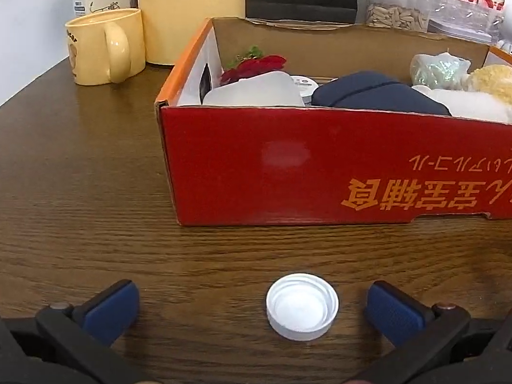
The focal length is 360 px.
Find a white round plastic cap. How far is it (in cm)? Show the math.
Location: (303, 304)
Edge pixels: (266, 307), (338, 307)
Span in the image = 338 - 266 = 72 px
True span ≈ 3.0 cm
Distance from the camera = focal length × true span / span in the image = 360 × 3.0 / 72 = 15.0 cm
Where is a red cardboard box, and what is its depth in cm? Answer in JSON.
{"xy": [239, 165], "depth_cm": 16.6}
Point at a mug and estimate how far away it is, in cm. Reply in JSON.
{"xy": [105, 43], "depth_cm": 34.6}
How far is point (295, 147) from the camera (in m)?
0.160
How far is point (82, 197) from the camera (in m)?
0.217
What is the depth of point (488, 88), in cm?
22.4
